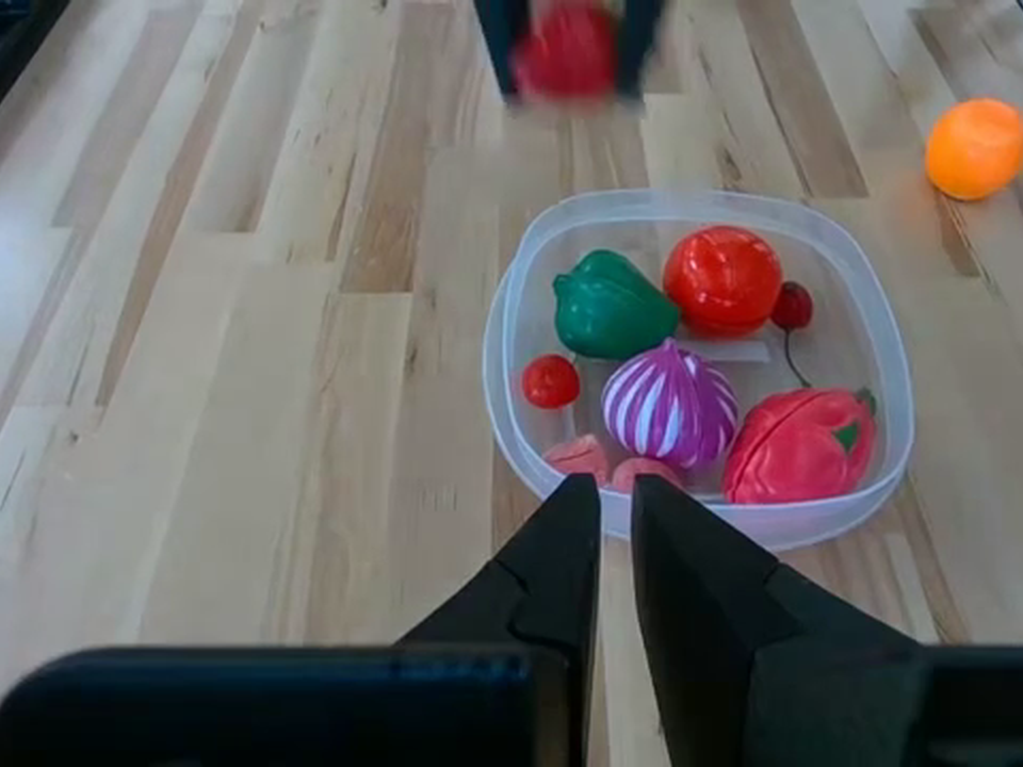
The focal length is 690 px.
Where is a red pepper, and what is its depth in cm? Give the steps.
Location: (796, 444)
Edge pixels: (734, 445), (872, 445)
Size in the image = 872 - 734 = 138 px
Real size ~ 5.4 cm
Depth = focal length * real size / size in the image = 690 * 5.4 / 138 = 27.0 cm
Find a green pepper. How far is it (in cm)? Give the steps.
Location: (610, 303)
Edge pixels: (562, 339), (648, 281)
Size in the image = sqrt((648 - 562)**2 + (339 - 281)**2) = 104 px
Real size ~ 4.8 cm
Depth = focal length * real size / size in the image = 690 * 4.8 / 104 = 31.8 cm
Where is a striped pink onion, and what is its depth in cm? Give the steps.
Location: (670, 405)
Edge pixels: (616, 371), (728, 446)
Size in the image = sqrt((728 - 616)**2 + (446 - 371)**2) = 135 px
Real size ~ 5.6 cm
Depth = focal length * real size / size in the image = 690 * 5.6 / 135 = 28.6 cm
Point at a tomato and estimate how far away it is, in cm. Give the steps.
Location: (723, 278)
Edge pixels: (663, 283), (783, 283)
Size in the image = 783 - 663 = 120 px
Real size ~ 5.5 cm
Depth = focal length * real size / size in the image = 690 * 5.5 / 120 = 31.6 cm
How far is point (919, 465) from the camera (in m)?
0.319
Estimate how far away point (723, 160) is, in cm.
43.1
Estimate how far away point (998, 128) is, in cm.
39.1
